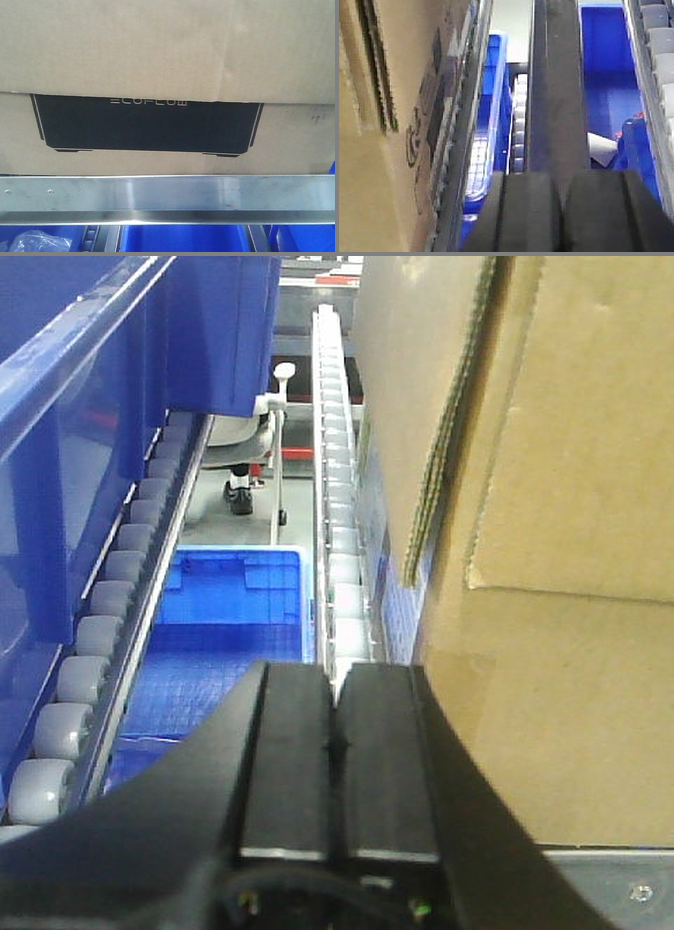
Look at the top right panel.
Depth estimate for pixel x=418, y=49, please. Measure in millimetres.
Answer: Depth: 278 mm.
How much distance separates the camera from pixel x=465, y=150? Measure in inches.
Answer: The camera is 15.4 in from pixel x=465, y=150.
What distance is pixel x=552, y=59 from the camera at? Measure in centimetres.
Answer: Pixel x=552, y=59 sits about 43.2 cm away.
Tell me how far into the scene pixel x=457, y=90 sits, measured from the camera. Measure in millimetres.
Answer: 415 mm, roughly.
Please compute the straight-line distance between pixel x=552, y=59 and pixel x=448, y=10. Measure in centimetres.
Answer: It comes to 10.3 cm.
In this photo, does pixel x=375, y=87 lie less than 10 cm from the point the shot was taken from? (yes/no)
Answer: No
